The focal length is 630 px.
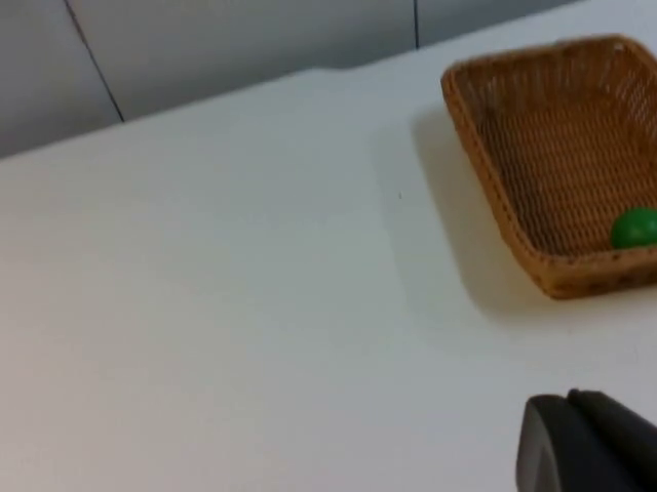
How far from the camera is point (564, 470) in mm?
92

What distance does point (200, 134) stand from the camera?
2.410 feet

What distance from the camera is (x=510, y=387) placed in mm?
456

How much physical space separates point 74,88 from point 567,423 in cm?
78.2

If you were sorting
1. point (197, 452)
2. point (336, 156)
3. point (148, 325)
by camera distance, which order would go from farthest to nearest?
point (336, 156) → point (148, 325) → point (197, 452)

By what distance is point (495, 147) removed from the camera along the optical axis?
24.62 inches

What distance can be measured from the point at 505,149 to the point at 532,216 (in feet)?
0.316

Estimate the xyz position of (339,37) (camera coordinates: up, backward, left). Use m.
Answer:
(0.281, -0.808, -0.009)

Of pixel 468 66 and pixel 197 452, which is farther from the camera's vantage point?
pixel 468 66

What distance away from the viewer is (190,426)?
0.474 meters

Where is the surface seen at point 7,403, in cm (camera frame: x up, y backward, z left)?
(-11.8, -51.4, 26.2)

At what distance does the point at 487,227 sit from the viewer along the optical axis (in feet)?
1.853

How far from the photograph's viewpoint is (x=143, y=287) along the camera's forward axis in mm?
579

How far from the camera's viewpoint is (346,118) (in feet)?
2.336

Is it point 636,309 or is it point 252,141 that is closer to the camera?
point 636,309

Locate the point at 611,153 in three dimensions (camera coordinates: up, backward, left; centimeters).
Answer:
(9.8, -59.5, -26.1)

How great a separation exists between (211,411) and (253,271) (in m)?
0.141

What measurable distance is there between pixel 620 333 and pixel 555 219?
0.391 ft

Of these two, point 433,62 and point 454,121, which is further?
point 433,62

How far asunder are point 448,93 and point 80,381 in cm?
41.8

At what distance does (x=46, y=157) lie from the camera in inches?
29.58

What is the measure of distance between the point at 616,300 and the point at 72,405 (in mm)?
434

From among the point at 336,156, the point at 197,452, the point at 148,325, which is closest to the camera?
the point at 197,452
